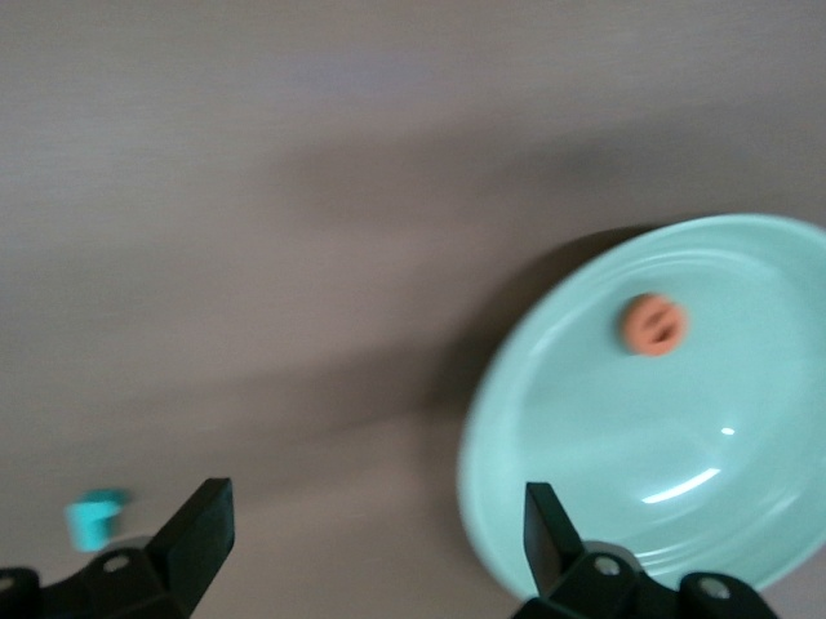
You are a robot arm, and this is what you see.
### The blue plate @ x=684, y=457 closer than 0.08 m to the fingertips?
No

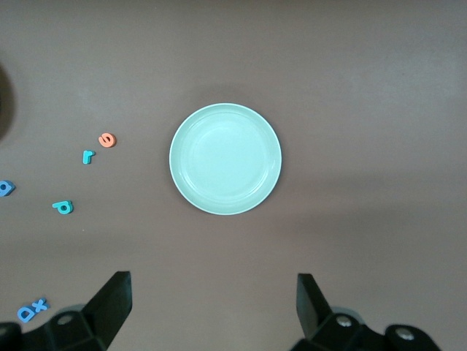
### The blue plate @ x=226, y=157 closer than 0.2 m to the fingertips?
No

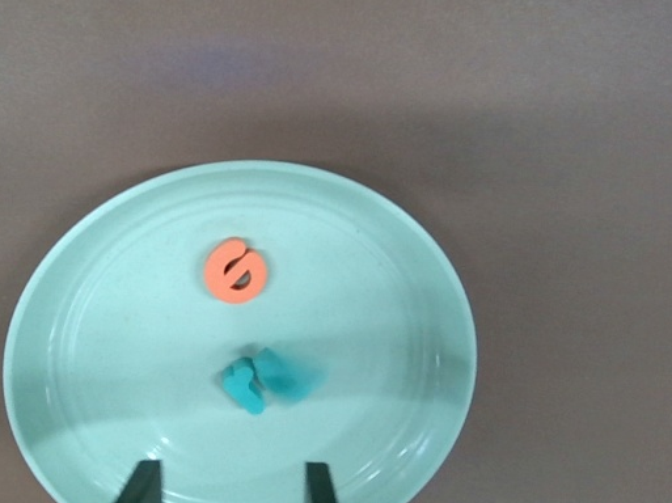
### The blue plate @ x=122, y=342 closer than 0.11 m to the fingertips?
Yes

